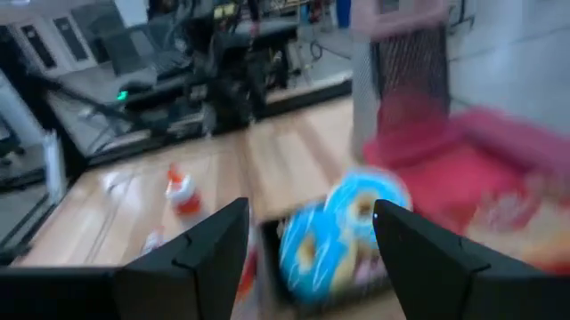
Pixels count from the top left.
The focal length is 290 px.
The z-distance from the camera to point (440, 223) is 31.0 centimeters.
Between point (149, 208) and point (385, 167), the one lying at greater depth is point (149, 208).
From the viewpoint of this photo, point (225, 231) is 7.7 centimeters away.
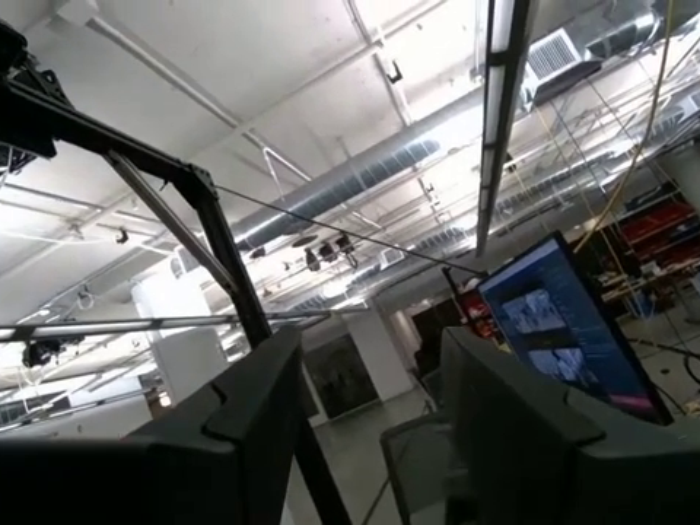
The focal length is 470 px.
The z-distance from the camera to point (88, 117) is 59.5 centimeters.
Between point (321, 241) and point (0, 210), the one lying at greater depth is point (321, 241).
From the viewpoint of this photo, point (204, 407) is 6.6 centimeters away.
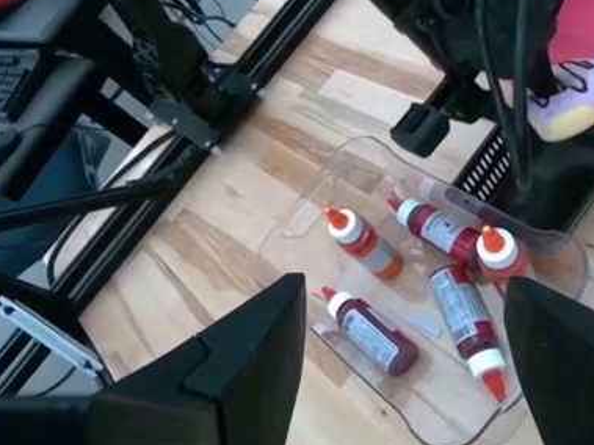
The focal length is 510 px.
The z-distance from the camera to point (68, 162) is 153.6 centimeters.
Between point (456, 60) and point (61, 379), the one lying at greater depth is point (61, 379).
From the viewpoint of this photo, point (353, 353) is 49.0 centimeters away.
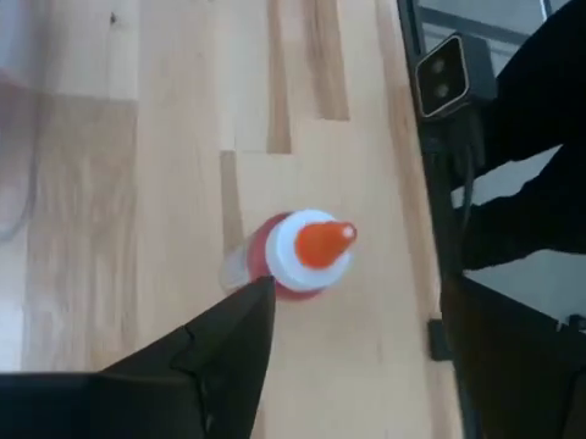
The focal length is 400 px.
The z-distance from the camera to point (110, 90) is 22.7 centimeters.
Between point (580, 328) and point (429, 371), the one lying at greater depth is point (580, 328).
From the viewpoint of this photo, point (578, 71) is 46.2 centimeters away.
